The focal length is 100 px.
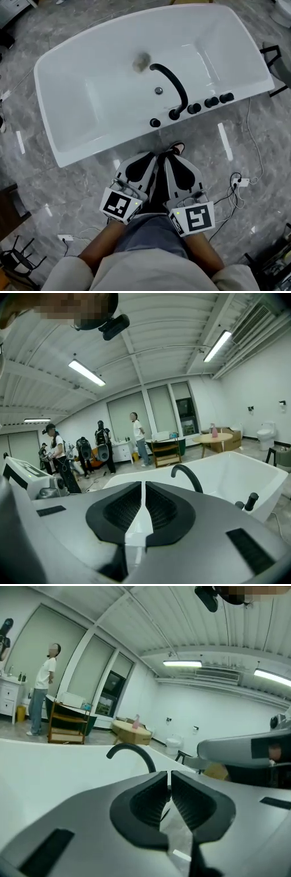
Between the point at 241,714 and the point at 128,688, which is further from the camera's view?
the point at 128,688

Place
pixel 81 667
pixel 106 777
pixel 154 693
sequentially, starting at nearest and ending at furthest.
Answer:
pixel 106 777 → pixel 81 667 → pixel 154 693

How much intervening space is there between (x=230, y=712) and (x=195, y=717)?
45.42 inches

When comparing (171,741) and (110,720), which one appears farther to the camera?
(110,720)

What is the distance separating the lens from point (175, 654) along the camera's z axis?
198.9 cm

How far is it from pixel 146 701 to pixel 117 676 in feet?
4.819

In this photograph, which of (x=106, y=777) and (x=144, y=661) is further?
(x=144, y=661)

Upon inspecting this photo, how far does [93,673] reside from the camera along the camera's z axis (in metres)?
2.452

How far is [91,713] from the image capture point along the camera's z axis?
8.535 ft

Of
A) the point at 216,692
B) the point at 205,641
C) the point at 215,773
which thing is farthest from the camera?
the point at 216,692

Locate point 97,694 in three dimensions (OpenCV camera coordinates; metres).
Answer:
(-1.364, -0.990, 2.679)

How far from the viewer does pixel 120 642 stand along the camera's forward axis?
223.7cm

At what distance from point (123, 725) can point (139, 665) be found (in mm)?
2825

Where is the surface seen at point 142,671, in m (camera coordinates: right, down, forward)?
(-0.169, -2.170, 3.350)

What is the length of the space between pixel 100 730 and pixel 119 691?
1.390 metres

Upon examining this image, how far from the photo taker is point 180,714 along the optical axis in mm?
3341

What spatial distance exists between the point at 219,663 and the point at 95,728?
391.9cm

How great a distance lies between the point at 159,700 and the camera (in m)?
3.958

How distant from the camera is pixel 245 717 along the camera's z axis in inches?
77.16

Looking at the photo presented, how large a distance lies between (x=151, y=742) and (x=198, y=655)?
3038 mm

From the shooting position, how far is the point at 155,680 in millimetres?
3907

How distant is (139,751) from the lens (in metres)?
0.327

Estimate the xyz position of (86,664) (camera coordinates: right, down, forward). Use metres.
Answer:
(-1.622, -1.685, 2.220)
